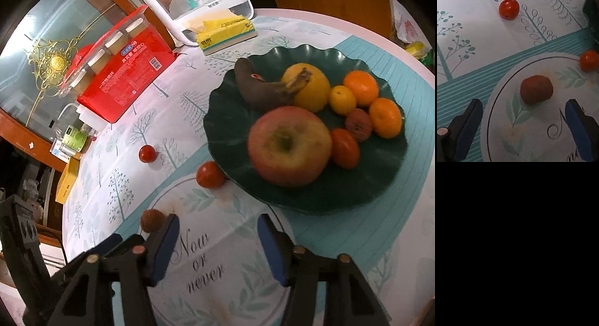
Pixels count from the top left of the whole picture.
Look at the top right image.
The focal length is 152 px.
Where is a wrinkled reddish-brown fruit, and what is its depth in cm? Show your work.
Pixel: (536, 90)
Edges: (520, 95), (552, 83)
Apparent span = sqrt((552 - 520)^2 + (95 - 83)^2) = 34 px
Actual span ≈ 3.3 cm
Depth = focal length * actual span / apparent span = 152 * 3.3 / 34 = 14.8 cm
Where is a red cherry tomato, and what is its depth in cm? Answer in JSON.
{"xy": [508, 9], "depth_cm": 18.0}
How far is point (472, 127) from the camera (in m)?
0.093
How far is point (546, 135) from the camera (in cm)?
14.6
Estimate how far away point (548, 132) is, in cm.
14.8
